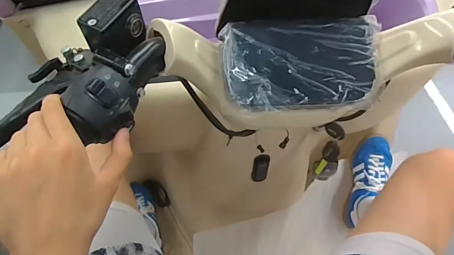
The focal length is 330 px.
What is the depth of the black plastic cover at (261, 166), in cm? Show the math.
Opposite edges: (263, 154), (257, 182)
Real size ≈ 5.5 cm
Apparent size = √((263 - 257)² + (182 - 154)²) = 29 px
Distance from the camera = focal length × real size / apparent size = 330 × 5.5 / 29 = 62.6 cm
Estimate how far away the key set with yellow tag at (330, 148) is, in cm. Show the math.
Opposite edges: (334, 122), (322, 180)
Real size ≈ 10.9 cm
Apparent size = √((334 - 322)² + (180 - 122)²) = 59 px
Distance from the camera = focal length × real size / apparent size = 330 × 10.9 / 59 = 61.0 cm
